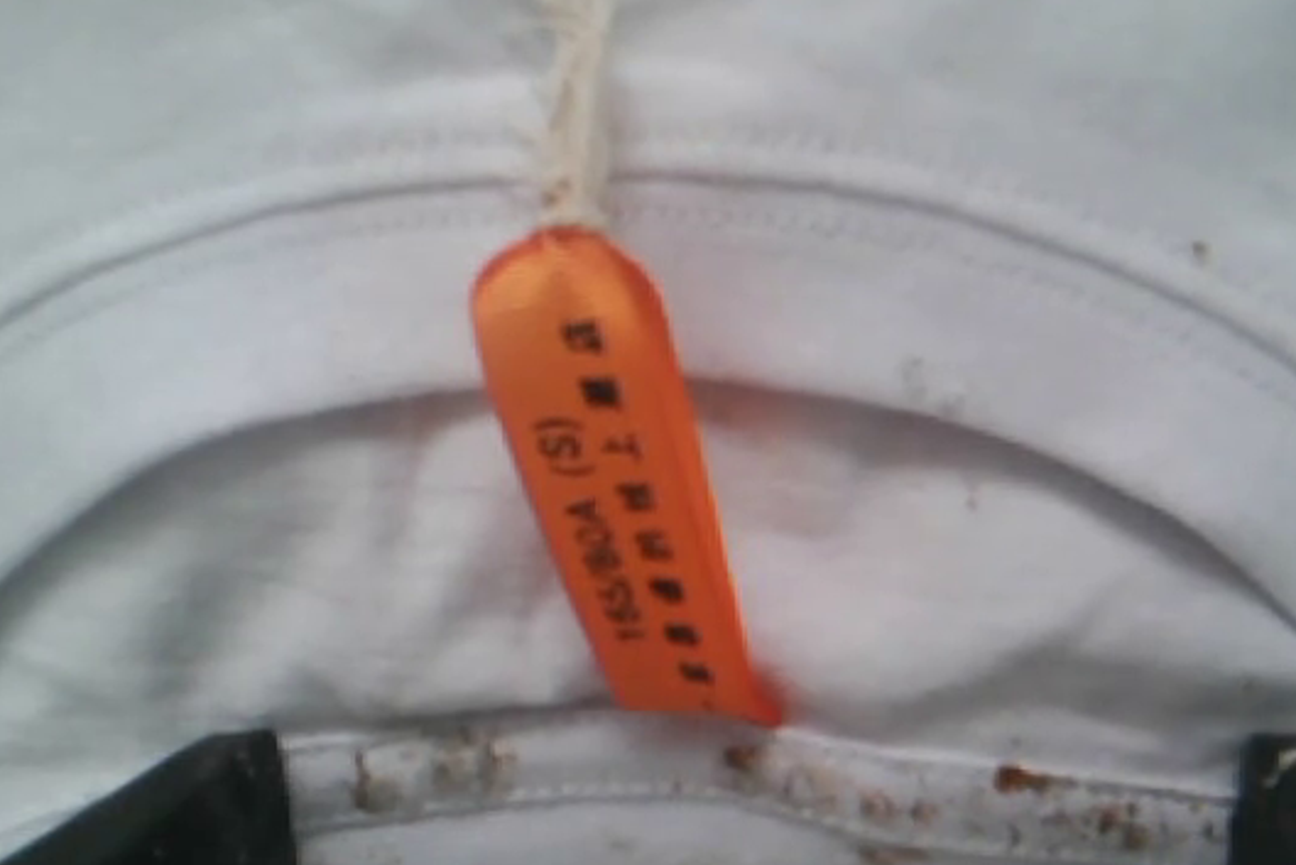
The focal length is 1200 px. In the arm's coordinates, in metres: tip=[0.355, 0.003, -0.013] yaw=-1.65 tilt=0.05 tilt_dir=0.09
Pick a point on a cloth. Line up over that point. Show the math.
Cloth: pixel (1101, 295)
Where the gripper would land: (774, 818)
Gap right in the image: about 0.029 m
Gap up in the image: about 0.051 m
Image right, in the arm's axes = (cos(yaw), sin(yaw)) = (cos(-1.65), sin(-1.65)) = (-0.079, -0.997)
Image up, in the arm's axes = (-sin(yaw), cos(yaw)) = (0.997, -0.079)
Move = gap right * image right + gap up * image up = 0.029 * (-0.079, -0.997) + 0.051 * (0.997, -0.079) = (0.049, -0.033) m
New position = tip + move = (0.355, 0.003) + (0.049, -0.033) = (0.404, -0.030) m
Length of the move = sqrt(0.049^2 + (-0.033)^2) = 0.059 m
Lined up to begin with (within 0.02 m)? 0.059 >= 0.02, so no
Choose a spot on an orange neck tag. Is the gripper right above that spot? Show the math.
Orange neck tag: pixel (591, 400)
Where the gripper would land: (774, 818)
Gap right in the image: about -0.015 m
Gap up in the image: about 0.045 m
Image right, in the arm's axes = (cos(yaw), sin(yaw)) = (cos(-1.65), sin(-1.65)) = (-0.079, -0.997)
Image up, in the arm's axes = (-sin(yaw), cos(yaw)) = (0.997, -0.079)
Move = gap right * image right + gap up * image up = -0.015 * (-0.079, -0.997) + 0.045 * (0.997, -0.079) = (0.046, 0.011) m
New position = tip + move = (0.355, 0.003) + (0.046, 0.011) = (0.401, 0.014) m
Length of the move = sqrt(0.046^2 + 0.011^2) = 0.047 m
Lined up (within 0.02 m)? 0.047 >= 0.02, so no
